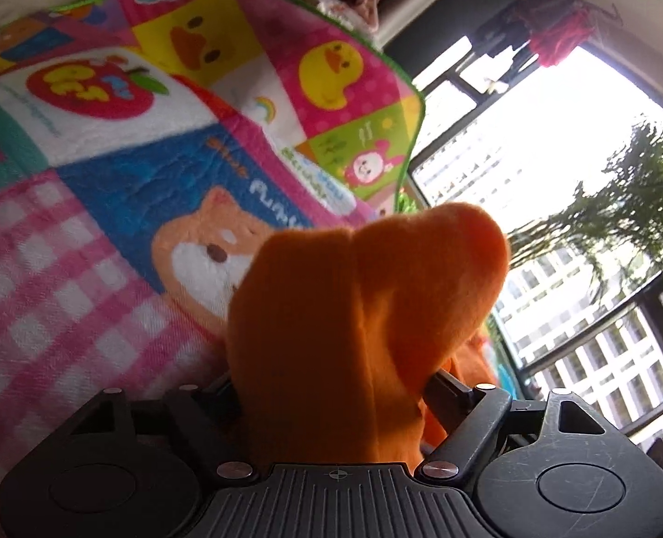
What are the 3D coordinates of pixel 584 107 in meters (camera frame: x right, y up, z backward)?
(1.913, 1.265, -1.927)

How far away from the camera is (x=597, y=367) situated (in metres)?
1.635

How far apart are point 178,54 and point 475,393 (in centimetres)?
67.0

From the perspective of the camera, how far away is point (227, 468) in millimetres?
60

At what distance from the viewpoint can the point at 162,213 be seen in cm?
20.8

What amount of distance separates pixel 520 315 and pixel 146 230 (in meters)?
2.324

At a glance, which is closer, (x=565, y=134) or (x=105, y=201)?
(x=105, y=201)

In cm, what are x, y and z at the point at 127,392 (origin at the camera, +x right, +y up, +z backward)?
(-8.9, -5.2, -12.6)

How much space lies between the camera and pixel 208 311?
19.2 centimetres

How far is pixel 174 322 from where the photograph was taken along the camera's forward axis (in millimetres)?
169

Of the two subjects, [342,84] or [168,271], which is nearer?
[168,271]

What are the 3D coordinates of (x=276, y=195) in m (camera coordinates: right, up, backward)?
(-0.053, 0.072, -0.329)

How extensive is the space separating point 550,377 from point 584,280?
2.140ft

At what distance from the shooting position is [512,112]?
2.418 meters

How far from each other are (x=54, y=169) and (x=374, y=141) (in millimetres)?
604

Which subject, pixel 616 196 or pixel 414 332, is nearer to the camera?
pixel 414 332

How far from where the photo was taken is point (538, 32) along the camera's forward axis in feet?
5.016

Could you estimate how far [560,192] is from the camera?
2060mm

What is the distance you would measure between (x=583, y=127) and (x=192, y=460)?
289.8 centimetres

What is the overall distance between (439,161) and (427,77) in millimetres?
1074

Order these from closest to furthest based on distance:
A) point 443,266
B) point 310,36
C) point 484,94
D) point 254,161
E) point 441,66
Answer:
1. point 443,266
2. point 254,161
3. point 310,36
4. point 484,94
5. point 441,66

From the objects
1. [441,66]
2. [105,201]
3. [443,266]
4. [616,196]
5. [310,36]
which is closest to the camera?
[443,266]

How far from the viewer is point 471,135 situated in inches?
105.73
